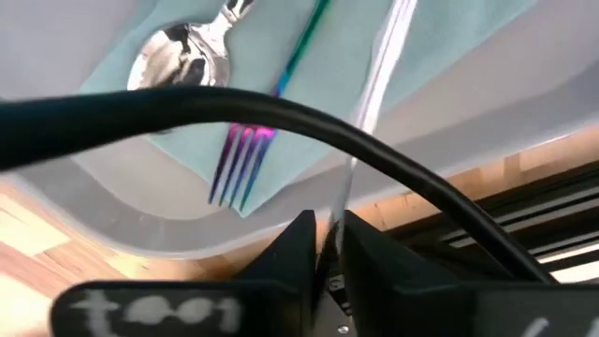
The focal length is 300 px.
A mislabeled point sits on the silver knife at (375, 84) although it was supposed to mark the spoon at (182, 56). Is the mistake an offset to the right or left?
right

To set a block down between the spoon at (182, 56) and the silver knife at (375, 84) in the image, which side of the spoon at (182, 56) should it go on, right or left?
right

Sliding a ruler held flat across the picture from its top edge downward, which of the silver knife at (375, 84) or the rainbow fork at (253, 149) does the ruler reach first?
the silver knife

